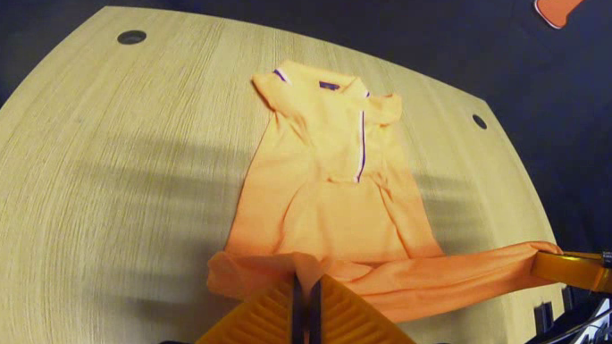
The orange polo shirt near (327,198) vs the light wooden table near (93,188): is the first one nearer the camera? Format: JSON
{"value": false}
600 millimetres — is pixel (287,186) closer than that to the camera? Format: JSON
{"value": true}
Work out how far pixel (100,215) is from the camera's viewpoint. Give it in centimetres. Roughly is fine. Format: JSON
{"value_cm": 24}
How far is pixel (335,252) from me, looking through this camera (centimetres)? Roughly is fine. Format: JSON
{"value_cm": 31}
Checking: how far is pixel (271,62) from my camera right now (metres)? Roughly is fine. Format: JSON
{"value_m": 0.51}
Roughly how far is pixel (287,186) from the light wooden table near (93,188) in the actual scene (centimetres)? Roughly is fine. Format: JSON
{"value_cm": 23}
